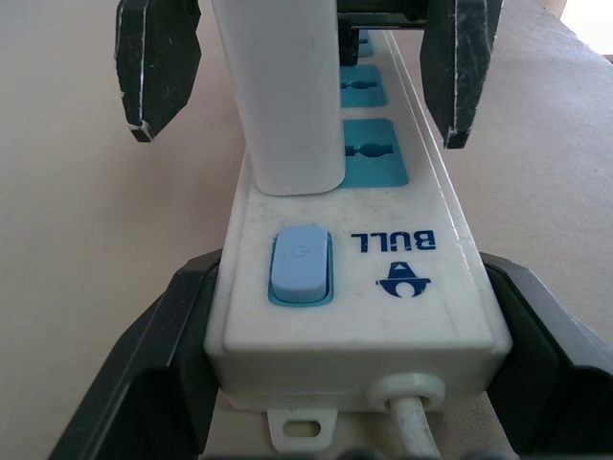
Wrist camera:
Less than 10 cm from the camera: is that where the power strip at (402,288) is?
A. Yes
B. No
A.
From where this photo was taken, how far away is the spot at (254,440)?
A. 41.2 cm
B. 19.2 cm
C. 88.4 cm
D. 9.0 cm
D.
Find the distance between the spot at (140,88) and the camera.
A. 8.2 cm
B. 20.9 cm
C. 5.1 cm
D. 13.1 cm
A.
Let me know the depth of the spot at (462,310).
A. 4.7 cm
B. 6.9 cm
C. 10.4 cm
B.
